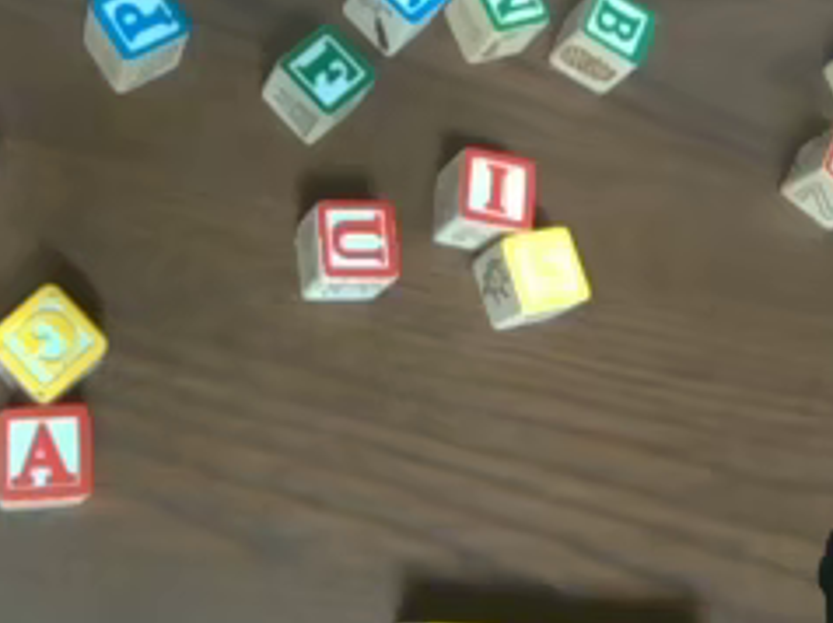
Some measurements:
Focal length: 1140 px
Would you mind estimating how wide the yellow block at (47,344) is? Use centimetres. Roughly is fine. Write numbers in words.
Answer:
three centimetres
